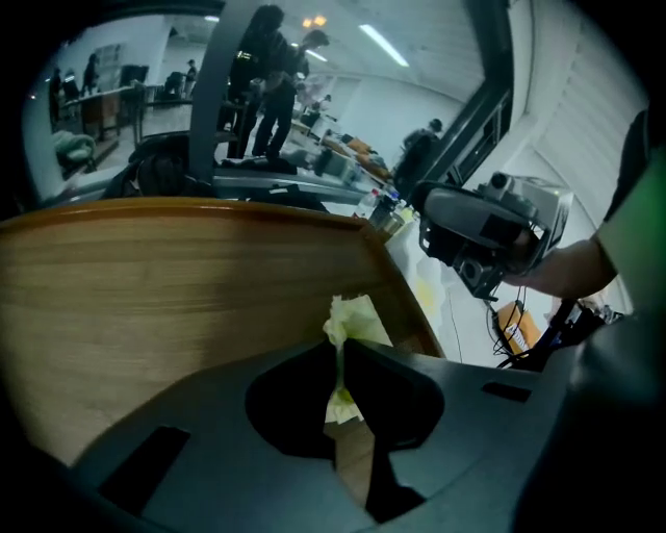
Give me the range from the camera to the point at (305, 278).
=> 131 mm
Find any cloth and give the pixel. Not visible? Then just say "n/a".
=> (350, 323)
